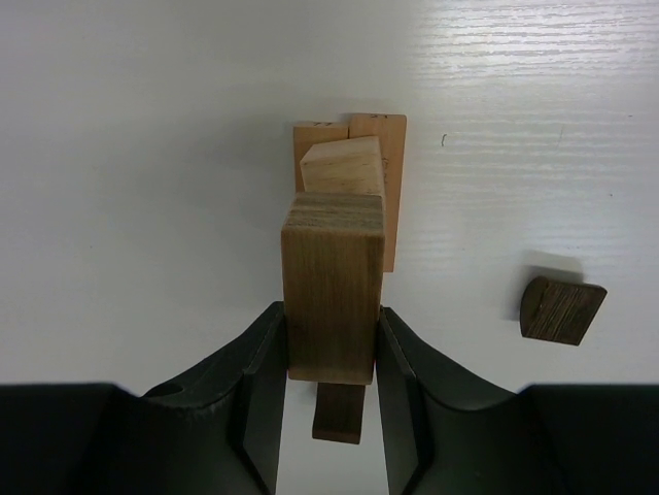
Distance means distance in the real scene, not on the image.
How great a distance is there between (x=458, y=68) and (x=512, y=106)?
29 millimetres

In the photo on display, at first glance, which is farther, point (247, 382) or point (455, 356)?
point (455, 356)

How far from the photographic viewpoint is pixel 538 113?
0.579ft

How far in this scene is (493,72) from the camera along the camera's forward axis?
17.1 cm

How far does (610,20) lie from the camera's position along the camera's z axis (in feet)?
0.519

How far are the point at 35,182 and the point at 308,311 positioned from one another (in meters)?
0.191

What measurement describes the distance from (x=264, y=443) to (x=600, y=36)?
192 mm

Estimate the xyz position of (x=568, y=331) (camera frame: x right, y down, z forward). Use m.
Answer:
(0.118, 0.040, 0.205)

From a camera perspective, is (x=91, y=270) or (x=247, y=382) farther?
(x=91, y=270)

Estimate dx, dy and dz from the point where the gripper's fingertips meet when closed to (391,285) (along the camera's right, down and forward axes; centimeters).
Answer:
(3.3, -0.4, 7.5)

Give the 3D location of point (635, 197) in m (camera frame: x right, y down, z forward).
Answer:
(0.140, -0.026, 0.187)

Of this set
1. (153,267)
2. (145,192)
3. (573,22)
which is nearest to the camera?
(573,22)

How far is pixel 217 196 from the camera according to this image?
21.1 centimetres

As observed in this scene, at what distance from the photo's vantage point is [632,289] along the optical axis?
0.208m

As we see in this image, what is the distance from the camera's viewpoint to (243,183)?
0.206 m

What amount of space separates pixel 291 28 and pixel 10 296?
0.245m

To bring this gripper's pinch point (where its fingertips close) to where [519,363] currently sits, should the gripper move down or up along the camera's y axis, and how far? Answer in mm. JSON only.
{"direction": "down", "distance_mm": 44}

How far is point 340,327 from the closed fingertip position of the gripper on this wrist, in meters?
0.022

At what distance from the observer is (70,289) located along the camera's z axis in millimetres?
251

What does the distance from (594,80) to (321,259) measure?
0.144 meters

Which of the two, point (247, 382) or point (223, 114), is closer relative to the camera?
point (247, 382)

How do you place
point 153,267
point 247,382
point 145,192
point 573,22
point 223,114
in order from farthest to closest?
point 153,267 > point 145,192 > point 223,114 > point 573,22 > point 247,382

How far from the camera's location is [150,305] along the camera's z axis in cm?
24.9

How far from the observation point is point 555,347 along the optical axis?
0.754 ft

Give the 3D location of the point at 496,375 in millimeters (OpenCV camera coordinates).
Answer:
(97, 74, 244)

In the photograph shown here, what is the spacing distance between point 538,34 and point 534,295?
11.9 centimetres

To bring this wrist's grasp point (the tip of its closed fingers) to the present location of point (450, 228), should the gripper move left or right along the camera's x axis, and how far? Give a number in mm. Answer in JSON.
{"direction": "right", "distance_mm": 60}
